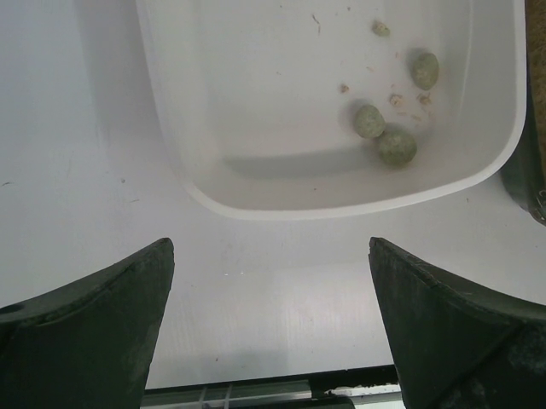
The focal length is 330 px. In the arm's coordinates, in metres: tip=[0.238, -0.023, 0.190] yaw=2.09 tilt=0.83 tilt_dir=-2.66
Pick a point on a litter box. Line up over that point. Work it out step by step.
Litter box: at (249, 74)
Where the gripper would land: (268, 223)
Error right in the picture ≈ -0.015 m
Error up in the picture ≈ 0.134 m
Picture right, in the arm's axes = (cos(yaw), sin(yaw)) = (cos(2.09), sin(2.09)) = (-0.496, 0.868)
Picture up, in the arm's axes = (-sin(yaw), cos(yaw)) = (-0.868, -0.496)
Move = error right * picture right + error up * picture up = -0.015 * (-0.496, 0.868) + 0.134 * (-0.868, -0.496) = (-0.109, -0.079) m
Goal = tip + move = (0.238, -0.023) + (-0.109, -0.079) = (0.129, -0.102) m
Length of the move = sqrt((-0.109)^2 + (-0.079)^2) = 0.135 m
Lined up already (within 0.02 m)? 0.135 >= 0.02, so no
